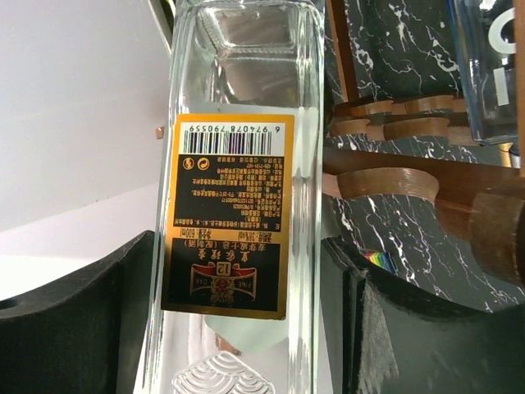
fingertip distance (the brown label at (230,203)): 31 millimetres
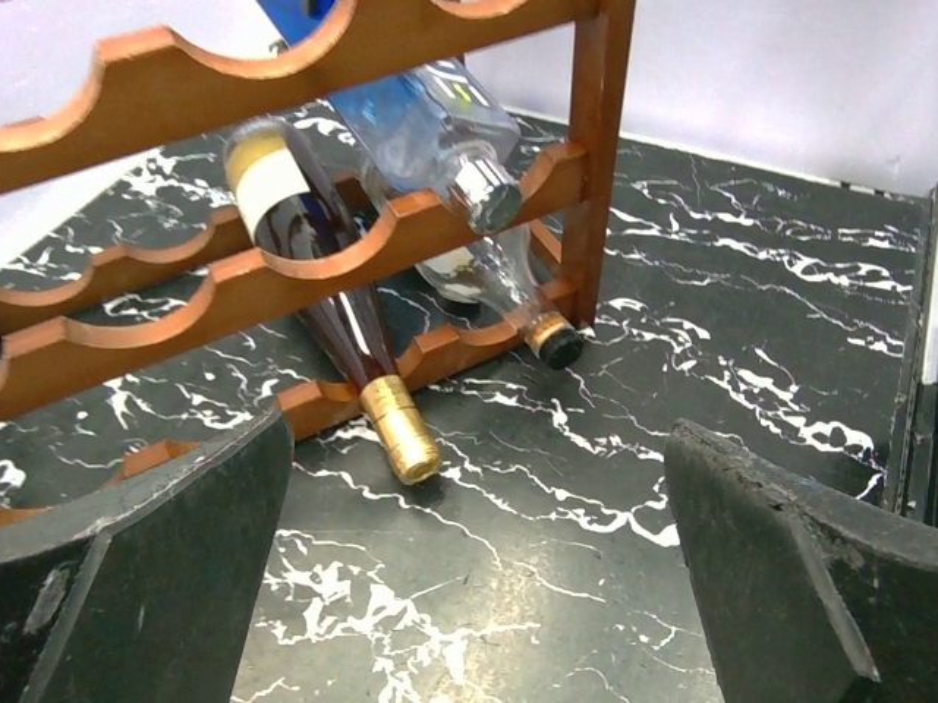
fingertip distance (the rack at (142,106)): 190 millimetres
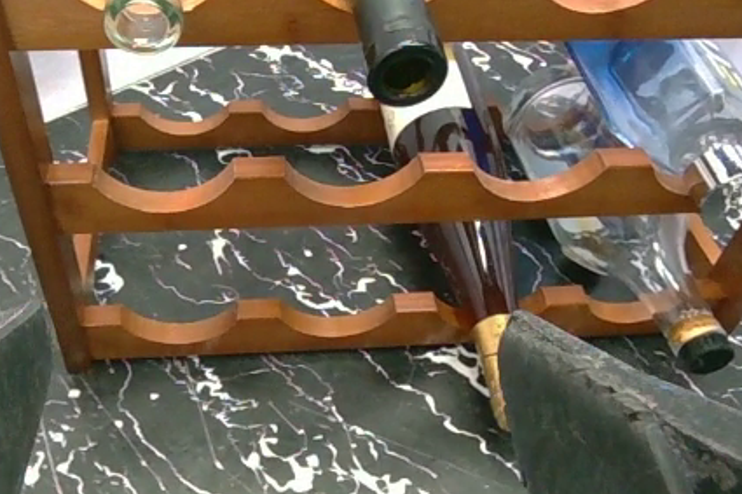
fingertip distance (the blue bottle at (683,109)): 334 millimetres
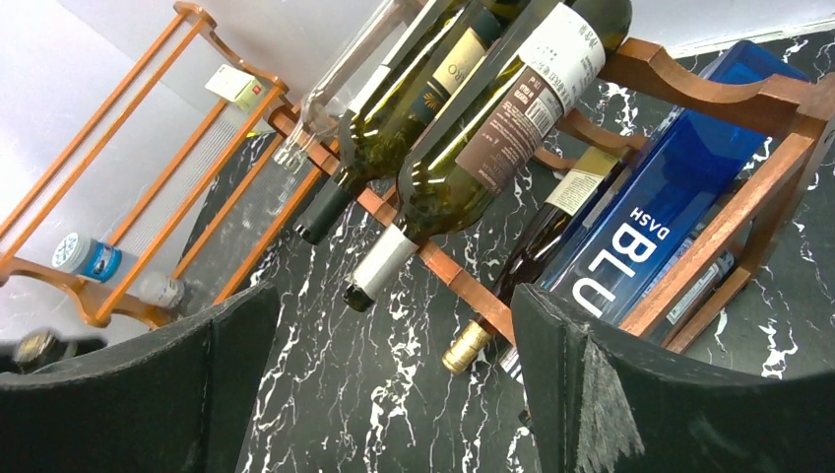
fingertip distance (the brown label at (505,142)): 175 millimetres
